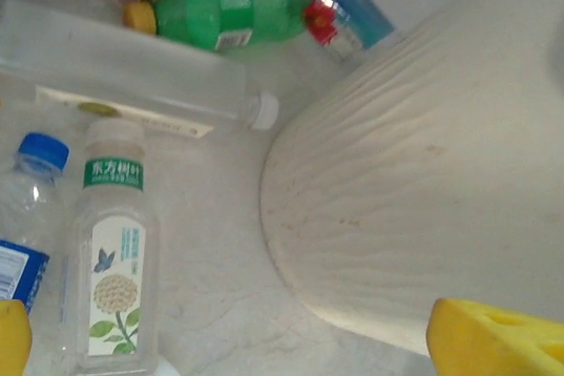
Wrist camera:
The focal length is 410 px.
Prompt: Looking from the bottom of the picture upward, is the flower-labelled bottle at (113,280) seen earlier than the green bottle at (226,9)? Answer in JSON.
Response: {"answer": "yes"}

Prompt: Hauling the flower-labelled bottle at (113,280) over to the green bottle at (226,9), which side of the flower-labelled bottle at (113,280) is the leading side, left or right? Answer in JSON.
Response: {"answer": "right"}

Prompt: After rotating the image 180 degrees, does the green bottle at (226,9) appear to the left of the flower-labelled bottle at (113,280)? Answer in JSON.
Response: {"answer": "yes"}

